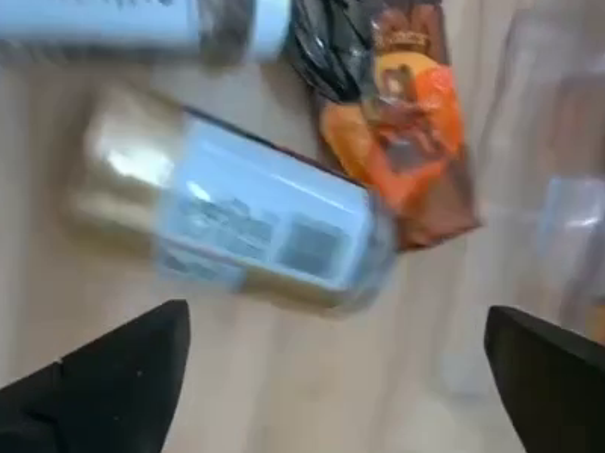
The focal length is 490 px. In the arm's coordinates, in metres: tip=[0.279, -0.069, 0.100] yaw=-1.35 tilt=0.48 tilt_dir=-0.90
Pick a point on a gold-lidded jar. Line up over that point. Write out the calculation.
Gold-lidded jar: pixel (227, 231)
Where the gripper would land: (248, 271)
Error right in the image ~ -0.008 m
Error up in the image ~ 0.014 m
Image right, in the arm's axes = (cos(yaw), sin(yaw)) = (cos(-1.35), sin(-1.35)) = (0.219, -0.976)
Image up, in the arm's axes = (-sin(yaw), cos(yaw)) = (0.976, 0.219)
Move = error right * image right + error up * image up = -0.008 * (0.219, -0.976) + 0.014 * (0.976, 0.219) = (0.012, 0.011) m
Target = tip + move = (0.279, -0.069) + (0.012, 0.011) = (0.291, -0.058) m
Distance to move = sqrt(0.012**2 + 0.011**2) = 0.016 m
Lined up already (within 0.02 m)? 0.016 < 0.02, so yes
